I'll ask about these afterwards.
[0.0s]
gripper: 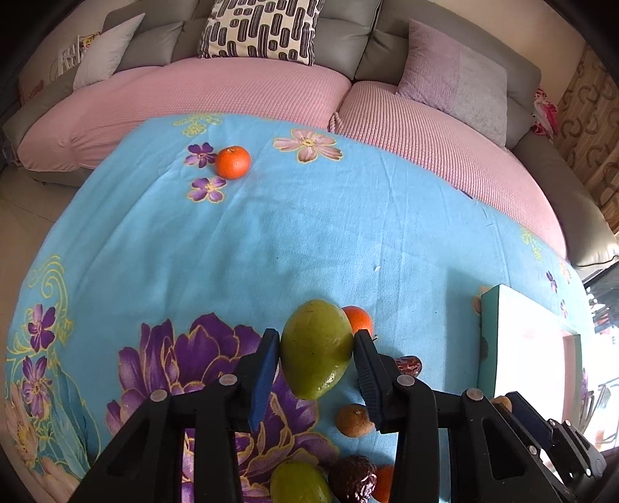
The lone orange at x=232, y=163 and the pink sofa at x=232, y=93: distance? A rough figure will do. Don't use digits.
Two hundred eighty-nine millimetres.
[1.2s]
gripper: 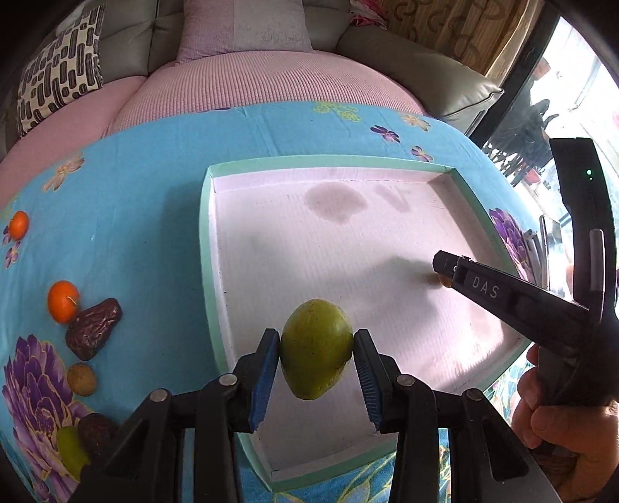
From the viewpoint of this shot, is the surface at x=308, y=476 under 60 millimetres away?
No.
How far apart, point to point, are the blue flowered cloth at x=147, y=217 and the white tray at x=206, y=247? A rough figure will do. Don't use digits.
Ninety-six millimetres.
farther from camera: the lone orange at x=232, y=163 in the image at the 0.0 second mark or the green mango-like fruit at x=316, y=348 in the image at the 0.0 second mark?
The lone orange.
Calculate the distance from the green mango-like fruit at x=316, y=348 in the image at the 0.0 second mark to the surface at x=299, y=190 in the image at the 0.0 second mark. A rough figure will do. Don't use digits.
One hundred eighty-two millimetres.
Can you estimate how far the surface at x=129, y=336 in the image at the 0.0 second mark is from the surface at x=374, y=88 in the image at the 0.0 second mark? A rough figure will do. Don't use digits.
Eight hundred five millimetres.
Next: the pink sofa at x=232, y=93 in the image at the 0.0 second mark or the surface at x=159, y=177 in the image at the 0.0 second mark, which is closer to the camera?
The surface at x=159, y=177 in the image at the 0.0 second mark.
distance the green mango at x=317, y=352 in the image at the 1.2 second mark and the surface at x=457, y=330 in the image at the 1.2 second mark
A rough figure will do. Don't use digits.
One hundred fifty-three millimetres.
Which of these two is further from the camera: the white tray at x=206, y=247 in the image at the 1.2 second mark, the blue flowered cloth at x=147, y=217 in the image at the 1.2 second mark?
The blue flowered cloth.
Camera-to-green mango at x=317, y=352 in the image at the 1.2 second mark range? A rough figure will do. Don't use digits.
One hundred four millimetres.
